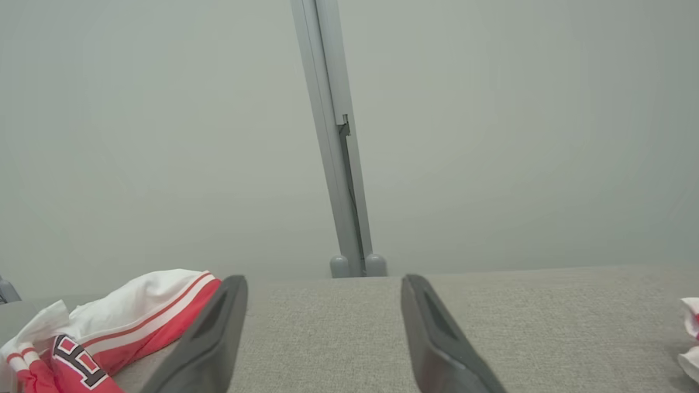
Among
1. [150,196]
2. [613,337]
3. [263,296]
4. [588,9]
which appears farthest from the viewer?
[150,196]

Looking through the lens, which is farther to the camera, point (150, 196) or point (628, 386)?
point (150, 196)

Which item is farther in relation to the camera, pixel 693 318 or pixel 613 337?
pixel 613 337

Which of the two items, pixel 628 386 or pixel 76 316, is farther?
pixel 76 316

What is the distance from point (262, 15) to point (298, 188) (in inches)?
11.13

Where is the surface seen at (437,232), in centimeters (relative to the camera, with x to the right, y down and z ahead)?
(15.5, 6.5, 69.2)

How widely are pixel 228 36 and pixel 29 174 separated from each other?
0.574 m

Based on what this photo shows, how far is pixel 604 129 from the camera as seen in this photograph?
59.2 cm

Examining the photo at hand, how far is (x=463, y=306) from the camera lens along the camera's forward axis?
0.325 m

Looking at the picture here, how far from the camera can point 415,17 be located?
0.591m

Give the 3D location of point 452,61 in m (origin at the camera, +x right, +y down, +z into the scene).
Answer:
(0.147, -0.193, 0.601)

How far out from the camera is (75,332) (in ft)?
0.852

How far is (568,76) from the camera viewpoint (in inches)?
22.80

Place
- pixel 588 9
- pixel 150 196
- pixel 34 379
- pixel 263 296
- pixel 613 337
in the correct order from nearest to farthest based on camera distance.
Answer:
pixel 34 379 → pixel 613 337 → pixel 263 296 → pixel 588 9 → pixel 150 196

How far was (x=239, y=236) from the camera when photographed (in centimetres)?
76.8

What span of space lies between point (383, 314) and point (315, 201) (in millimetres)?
410

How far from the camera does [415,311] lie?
9.3cm

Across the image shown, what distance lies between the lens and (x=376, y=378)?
249mm

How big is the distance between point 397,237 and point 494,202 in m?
0.172

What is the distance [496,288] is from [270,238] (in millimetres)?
501

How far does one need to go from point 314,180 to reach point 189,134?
0.817 feet

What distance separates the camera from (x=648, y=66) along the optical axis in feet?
1.829

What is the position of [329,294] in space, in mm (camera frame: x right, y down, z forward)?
(-21, 101, 386)
